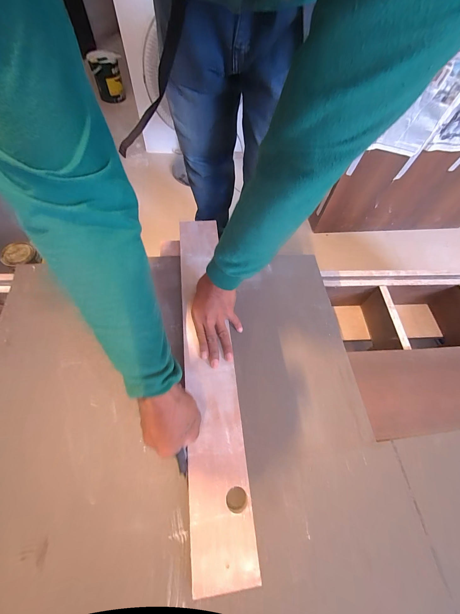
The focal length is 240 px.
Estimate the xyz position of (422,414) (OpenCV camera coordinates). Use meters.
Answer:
(0.397, 0.221, 0.498)

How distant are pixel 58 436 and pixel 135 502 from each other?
17.9 cm

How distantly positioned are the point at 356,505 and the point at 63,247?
1.911 ft

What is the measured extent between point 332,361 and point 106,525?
0.500 m

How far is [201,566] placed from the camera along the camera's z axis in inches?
13.75

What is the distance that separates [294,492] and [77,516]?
35.4 cm

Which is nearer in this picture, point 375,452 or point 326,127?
point 326,127

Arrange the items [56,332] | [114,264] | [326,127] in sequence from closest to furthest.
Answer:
[326,127] → [114,264] → [56,332]

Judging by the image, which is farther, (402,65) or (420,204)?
(420,204)

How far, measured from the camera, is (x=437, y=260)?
1234mm

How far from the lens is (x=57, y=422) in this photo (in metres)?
0.442

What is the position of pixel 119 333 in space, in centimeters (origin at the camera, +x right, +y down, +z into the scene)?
(-11.6, 2.7, 25.2)

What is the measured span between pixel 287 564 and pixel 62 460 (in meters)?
0.397

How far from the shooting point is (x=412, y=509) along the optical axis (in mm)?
426

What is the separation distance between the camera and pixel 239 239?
33.3 cm

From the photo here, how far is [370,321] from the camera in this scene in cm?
72.2

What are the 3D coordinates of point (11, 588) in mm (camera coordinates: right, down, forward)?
(-309, 398, 341)

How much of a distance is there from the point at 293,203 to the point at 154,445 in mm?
354

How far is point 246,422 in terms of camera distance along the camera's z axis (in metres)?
0.461

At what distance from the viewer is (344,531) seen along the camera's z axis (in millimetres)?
402

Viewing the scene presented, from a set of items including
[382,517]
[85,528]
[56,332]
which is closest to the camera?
[85,528]

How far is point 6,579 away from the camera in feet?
1.131

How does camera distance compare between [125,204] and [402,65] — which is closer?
[402,65]
